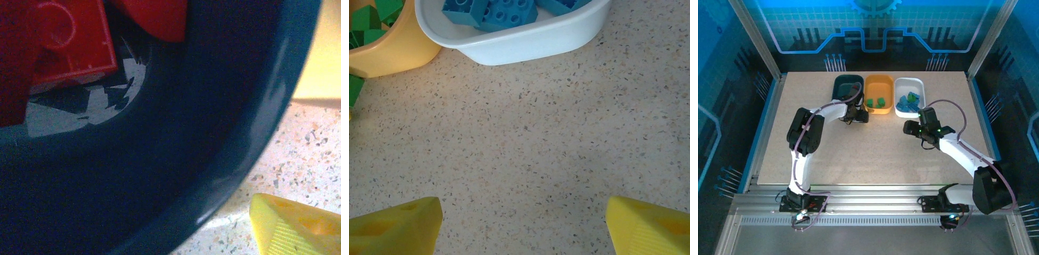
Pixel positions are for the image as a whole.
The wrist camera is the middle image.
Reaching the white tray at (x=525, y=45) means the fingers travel 0 cm to the right, 6 cm up and 10 cm forward.
